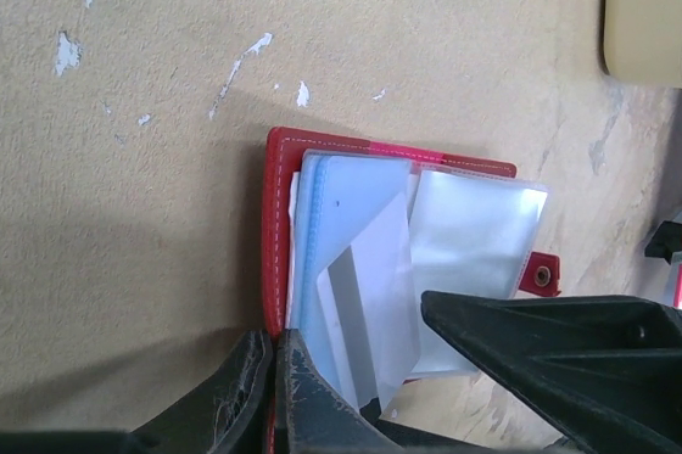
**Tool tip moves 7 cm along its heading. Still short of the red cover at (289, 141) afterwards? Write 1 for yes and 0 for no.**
0

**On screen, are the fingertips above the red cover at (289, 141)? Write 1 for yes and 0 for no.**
0

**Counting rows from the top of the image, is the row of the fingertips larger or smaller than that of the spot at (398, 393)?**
smaller

